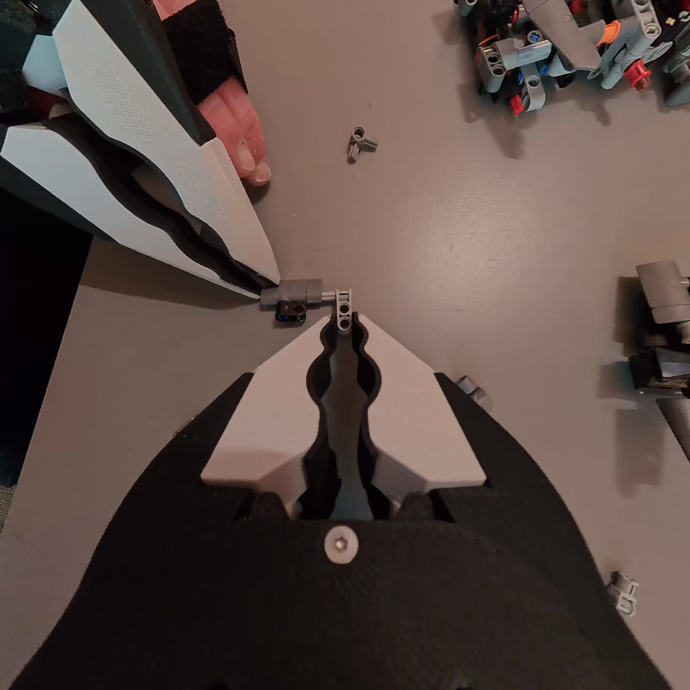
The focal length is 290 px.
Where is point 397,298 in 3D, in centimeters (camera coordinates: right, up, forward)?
(2.8, 2.5, 15.6)

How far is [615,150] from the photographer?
156 mm

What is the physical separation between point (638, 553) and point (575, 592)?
0.491 ft

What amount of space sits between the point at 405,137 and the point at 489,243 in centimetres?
7.6

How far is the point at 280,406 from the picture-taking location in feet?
0.266

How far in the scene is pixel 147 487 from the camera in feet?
0.202

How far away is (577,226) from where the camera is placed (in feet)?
0.506

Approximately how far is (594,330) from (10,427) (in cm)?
35.4

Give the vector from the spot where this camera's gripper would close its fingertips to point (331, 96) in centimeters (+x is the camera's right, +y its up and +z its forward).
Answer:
(-0.8, 12.9, 1.5)

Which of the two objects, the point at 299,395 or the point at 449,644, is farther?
the point at 299,395

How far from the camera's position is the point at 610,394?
0.479 feet

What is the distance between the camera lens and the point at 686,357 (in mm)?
123

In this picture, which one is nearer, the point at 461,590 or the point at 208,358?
the point at 461,590

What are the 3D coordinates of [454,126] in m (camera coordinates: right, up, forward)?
(0.062, 0.123, 0.162)

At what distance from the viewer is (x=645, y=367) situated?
13.3cm

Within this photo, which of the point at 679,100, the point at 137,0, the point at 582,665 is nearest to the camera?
the point at 582,665

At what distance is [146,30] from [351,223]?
101 millimetres

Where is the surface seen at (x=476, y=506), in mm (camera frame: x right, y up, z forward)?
(27, -33, 59)

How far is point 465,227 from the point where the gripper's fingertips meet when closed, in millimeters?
81

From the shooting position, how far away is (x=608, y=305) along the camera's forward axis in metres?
0.150

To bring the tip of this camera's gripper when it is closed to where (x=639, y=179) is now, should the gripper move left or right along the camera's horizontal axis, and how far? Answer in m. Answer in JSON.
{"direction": "right", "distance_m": 0.156}

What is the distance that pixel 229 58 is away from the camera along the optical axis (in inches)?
4.46

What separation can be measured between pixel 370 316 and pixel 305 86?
140 millimetres

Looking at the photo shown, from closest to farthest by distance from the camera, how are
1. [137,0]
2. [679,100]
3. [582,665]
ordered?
[582,665]
[137,0]
[679,100]

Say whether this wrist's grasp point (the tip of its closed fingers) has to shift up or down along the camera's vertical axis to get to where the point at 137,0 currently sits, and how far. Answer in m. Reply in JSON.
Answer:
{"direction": "up", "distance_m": 0.080}

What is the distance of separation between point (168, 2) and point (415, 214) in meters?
0.124

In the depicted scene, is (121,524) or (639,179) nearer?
(121,524)
